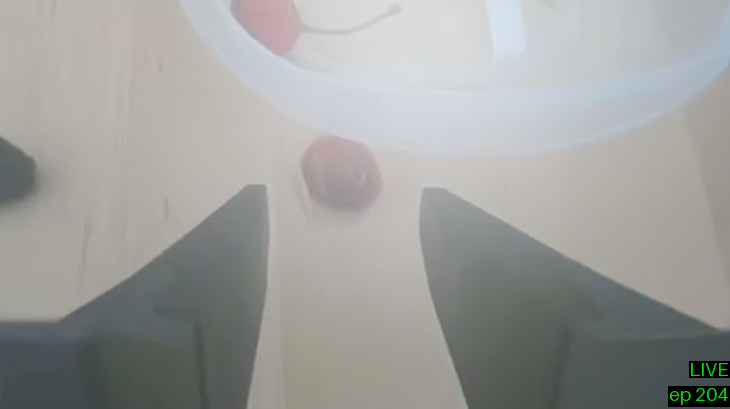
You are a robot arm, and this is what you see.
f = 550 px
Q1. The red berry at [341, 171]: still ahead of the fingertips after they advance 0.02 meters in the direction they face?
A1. yes

